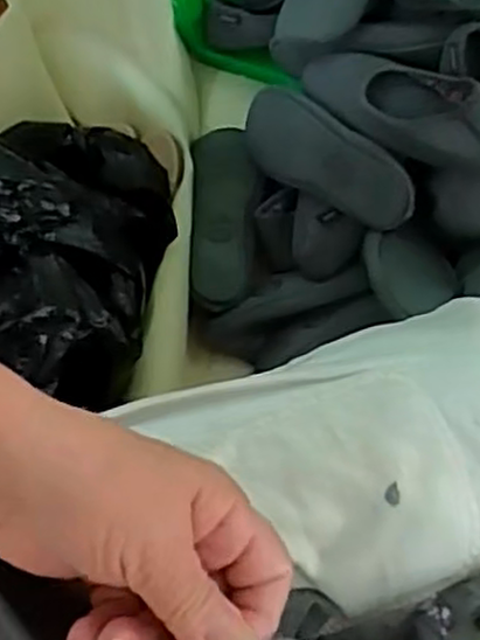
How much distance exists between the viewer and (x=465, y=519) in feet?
1.307

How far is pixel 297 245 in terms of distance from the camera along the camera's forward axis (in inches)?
34.57

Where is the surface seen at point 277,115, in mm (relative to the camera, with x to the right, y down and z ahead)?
(41, -225, 897)

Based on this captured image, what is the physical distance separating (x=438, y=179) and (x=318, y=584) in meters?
0.564

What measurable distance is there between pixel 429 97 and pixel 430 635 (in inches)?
24.04

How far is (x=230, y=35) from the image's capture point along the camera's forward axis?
1.037 m

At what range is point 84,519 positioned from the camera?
0.281m

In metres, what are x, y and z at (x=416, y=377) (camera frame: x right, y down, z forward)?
(0.087, 0.028, 0.405)

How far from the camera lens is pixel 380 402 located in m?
0.400

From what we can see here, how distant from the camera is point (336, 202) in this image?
85.6 centimetres

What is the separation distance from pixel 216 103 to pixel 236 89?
0.034 metres

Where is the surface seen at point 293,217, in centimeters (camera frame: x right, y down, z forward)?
(5.8, -10.9, 87.7)

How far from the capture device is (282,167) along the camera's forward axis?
90.3cm

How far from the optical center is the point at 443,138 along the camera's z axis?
81.1 centimetres

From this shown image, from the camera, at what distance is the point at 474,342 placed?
0.426 m

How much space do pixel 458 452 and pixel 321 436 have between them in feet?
0.214

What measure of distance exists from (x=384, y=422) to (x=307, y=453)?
0.130 feet
